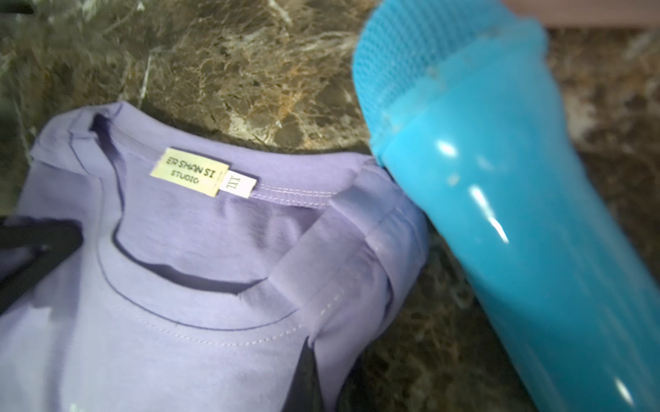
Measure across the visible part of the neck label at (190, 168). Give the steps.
Actual size ≈ 1.7 cm
Edges: (184, 186), (195, 154)
Size in pixels = sqrt((195 - 184)^2 + (186 - 154)^2) = 34 px
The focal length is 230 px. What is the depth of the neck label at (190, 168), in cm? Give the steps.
Distance = focal length * actual size / size in pixels = 230 * 1.7 / 34 = 11.5 cm
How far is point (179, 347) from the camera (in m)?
0.11
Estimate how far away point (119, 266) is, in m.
0.12
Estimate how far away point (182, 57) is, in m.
0.15
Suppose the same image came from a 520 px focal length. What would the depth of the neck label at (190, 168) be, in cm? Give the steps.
Distance = focal length * actual size / size in pixels = 520 * 1.7 / 34 = 26.0 cm
